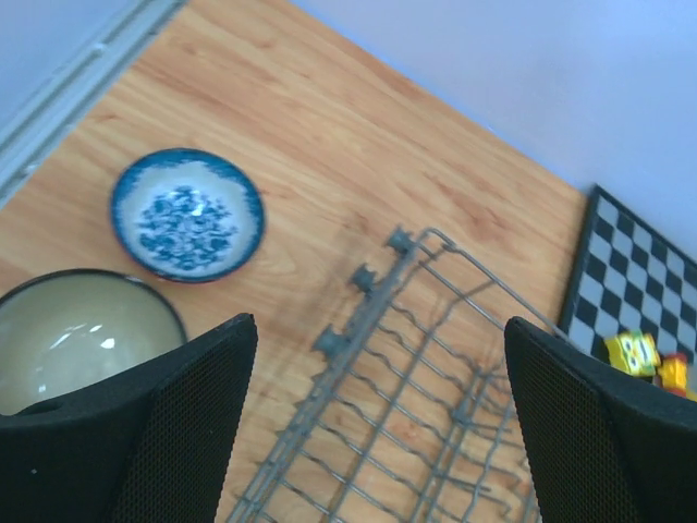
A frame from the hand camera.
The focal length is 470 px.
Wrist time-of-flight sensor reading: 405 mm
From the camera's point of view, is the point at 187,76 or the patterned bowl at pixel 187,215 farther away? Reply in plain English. Of the patterned bowl at pixel 187,215 and the point at 187,76, the camera is farther from the point at 187,76.
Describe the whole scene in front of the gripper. Two dark gripper fingers reach over a light wood-grain surface holding two bowls on the left and a grey wire rack in the middle. A checkered board lies at the right with small yellow and red items near it. Pale bluish surfaces border the wooden area at the top.
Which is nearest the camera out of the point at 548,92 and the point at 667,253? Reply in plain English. Of the point at 548,92 and the point at 667,253, the lower depth value goes to the point at 548,92.
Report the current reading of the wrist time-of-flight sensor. 405 mm
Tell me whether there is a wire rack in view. Yes, a grey wire rack is in view.
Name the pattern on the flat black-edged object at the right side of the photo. Black and white checkered
